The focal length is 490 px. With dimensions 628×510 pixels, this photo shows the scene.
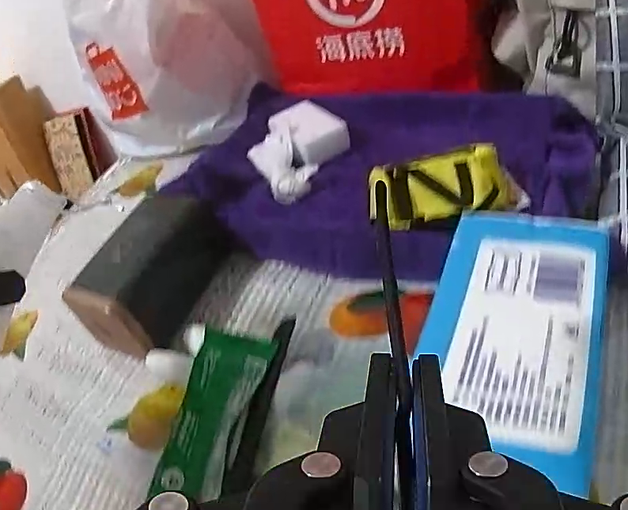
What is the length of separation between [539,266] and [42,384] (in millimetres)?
401

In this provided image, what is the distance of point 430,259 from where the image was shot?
31.7 centimetres

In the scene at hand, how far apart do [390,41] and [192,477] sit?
412 millimetres

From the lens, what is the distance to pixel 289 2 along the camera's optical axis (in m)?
0.459

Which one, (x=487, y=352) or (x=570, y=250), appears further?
(x=570, y=250)

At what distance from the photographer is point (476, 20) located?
0.412m

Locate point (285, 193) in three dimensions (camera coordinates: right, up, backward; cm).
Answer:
(-2.6, 5.4, -43.2)

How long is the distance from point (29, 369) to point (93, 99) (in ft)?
1.217

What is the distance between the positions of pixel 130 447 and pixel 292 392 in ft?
0.424

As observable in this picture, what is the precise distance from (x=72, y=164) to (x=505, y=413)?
1.022 metres

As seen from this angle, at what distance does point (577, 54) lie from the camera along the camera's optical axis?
0.361m

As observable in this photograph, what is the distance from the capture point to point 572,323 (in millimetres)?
202

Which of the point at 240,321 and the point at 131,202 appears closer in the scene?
the point at 240,321

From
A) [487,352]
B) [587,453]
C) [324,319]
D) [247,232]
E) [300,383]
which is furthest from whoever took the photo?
[247,232]

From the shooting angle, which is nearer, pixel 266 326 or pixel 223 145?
pixel 266 326

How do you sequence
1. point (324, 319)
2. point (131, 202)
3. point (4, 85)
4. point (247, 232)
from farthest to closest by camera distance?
point (4, 85) > point (131, 202) > point (247, 232) > point (324, 319)

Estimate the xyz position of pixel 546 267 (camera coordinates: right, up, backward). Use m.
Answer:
(0.119, -0.007, -0.230)

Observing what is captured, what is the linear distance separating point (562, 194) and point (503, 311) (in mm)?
136

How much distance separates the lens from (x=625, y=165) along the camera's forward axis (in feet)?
0.977

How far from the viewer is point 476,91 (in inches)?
17.50

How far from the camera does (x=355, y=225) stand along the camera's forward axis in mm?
335

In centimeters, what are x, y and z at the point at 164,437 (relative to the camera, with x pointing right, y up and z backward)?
(-10.3, -12.0, -30.0)

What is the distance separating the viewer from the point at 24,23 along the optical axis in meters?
0.818
